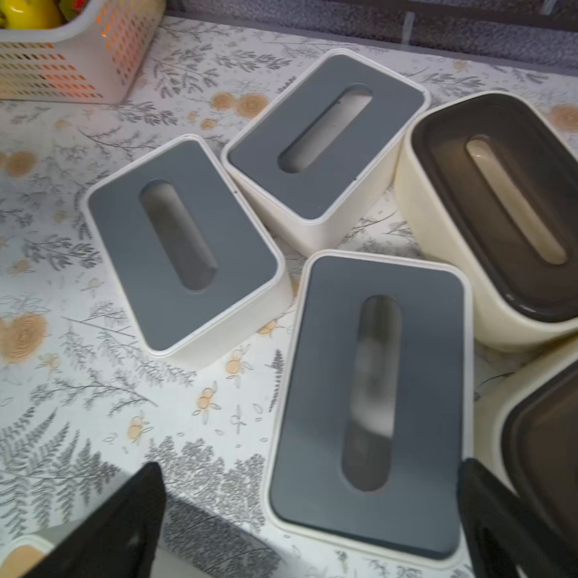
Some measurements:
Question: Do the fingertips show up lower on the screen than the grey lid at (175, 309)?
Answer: Yes.

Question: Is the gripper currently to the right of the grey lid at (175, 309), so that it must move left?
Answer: Yes.

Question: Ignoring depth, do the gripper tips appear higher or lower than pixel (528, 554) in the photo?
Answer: Higher.

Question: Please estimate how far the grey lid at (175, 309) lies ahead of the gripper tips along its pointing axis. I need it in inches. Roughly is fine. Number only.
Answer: 6

